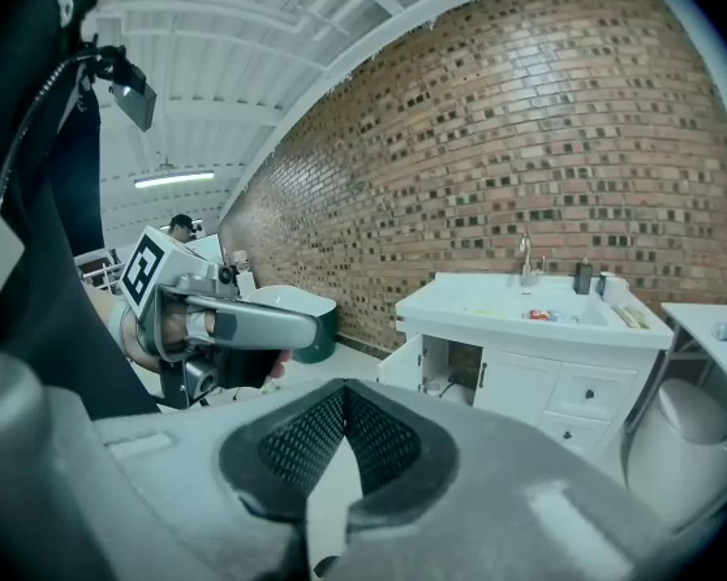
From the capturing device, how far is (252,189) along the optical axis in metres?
2.86

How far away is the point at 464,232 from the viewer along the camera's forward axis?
1.05m

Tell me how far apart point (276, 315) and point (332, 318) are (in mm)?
1823

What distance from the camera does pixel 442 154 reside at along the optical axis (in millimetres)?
971

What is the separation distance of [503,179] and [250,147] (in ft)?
12.03

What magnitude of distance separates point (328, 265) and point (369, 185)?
0.89m

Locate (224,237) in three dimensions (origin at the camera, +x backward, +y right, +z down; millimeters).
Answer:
(-5209, -4340, -1652)

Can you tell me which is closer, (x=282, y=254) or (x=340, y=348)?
(x=340, y=348)

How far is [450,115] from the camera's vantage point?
2.789 feet

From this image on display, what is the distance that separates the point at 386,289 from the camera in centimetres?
155.7

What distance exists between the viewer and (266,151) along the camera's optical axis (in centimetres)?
223.8

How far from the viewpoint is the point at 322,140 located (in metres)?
1.52

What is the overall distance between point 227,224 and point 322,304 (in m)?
4.69

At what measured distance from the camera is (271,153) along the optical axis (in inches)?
85.01

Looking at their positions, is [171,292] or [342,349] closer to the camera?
[171,292]

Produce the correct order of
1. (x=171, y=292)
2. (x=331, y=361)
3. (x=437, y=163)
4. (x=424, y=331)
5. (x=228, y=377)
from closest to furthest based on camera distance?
(x=171, y=292)
(x=228, y=377)
(x=424, y=331)
(x=437, y=163)
(x=331, y=361)

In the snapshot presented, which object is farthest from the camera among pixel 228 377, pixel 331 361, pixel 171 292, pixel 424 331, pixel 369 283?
pixel 331 361

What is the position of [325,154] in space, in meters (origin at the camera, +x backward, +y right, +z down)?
(-1.561, -0.333, -1.251)

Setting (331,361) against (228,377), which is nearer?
(228,377)

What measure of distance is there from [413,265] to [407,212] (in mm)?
353

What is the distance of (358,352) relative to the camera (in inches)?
77.93

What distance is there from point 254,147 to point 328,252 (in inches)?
100.18

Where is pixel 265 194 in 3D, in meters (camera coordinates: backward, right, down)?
(-2.548, -1.455, -1.439)
